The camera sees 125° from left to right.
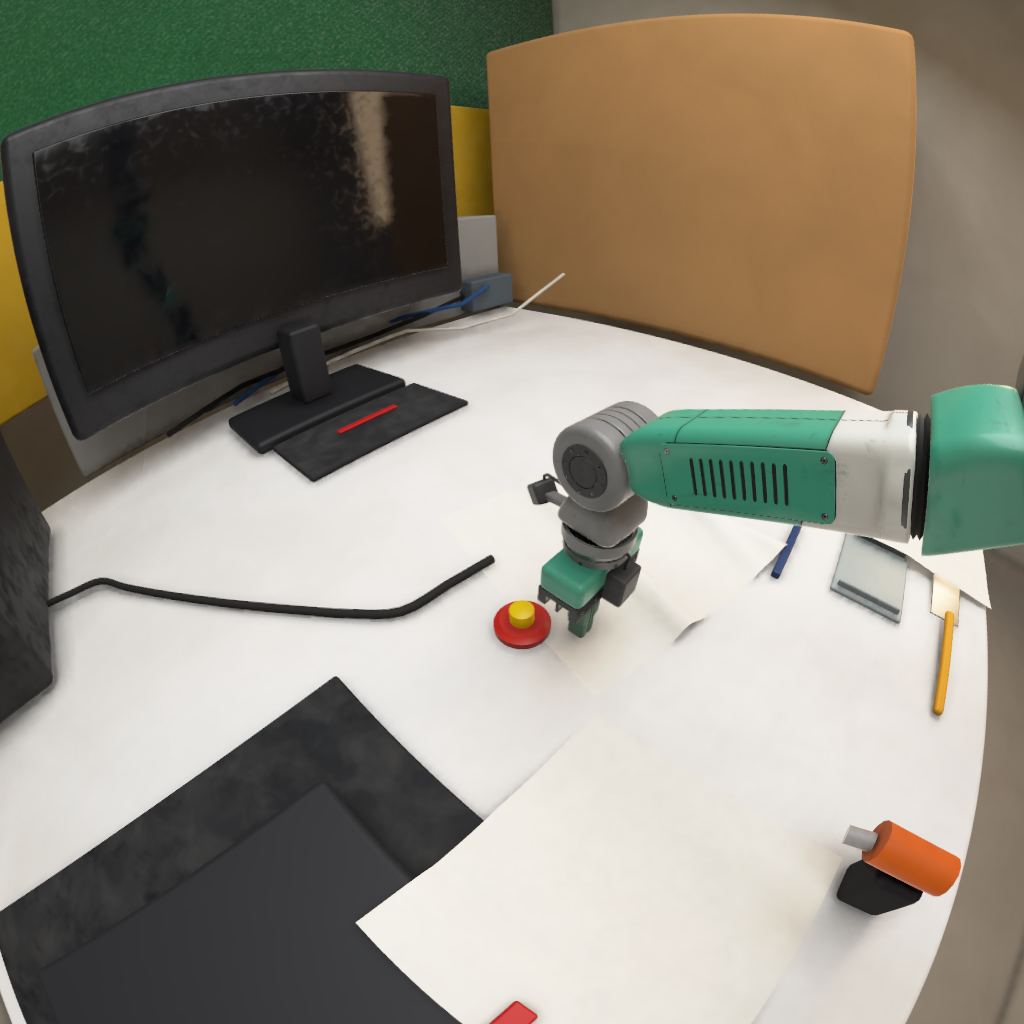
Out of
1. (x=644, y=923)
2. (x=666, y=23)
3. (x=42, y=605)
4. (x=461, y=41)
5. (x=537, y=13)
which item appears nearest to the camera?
(x=644, y=923)

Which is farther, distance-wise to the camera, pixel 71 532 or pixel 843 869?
pixel 71 532

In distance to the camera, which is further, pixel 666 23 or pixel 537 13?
pixel 537 13

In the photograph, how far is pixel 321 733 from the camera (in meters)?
0.41

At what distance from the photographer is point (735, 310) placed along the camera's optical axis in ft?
4.06

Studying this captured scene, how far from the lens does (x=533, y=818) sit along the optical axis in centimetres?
34.3

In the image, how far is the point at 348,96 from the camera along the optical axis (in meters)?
0.74

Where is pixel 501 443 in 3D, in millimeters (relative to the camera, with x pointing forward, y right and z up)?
(867, -19, 127)

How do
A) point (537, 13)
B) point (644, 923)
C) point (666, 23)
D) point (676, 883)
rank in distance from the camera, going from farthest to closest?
point (537, 13) → point (666, 23) → point (676, 883) → point (644, 923)

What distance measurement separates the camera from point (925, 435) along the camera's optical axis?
0.17 m

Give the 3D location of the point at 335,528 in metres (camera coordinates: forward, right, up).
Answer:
(0.685, -0.270, -0.025)

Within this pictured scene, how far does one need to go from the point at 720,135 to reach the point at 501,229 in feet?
3.13

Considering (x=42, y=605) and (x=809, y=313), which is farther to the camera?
(x=809, y=313)

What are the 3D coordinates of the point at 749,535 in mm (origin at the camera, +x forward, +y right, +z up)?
(610, 337, -33)

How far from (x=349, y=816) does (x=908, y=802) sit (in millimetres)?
547

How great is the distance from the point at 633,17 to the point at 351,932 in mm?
3162

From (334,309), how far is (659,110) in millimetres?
1141

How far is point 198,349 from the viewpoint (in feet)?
2.64

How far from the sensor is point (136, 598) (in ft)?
1.84

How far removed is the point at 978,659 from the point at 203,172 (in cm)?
155.5

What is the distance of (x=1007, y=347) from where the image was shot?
1.12m

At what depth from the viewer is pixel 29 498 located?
615 millimetres

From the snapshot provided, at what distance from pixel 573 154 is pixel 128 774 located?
1900mm
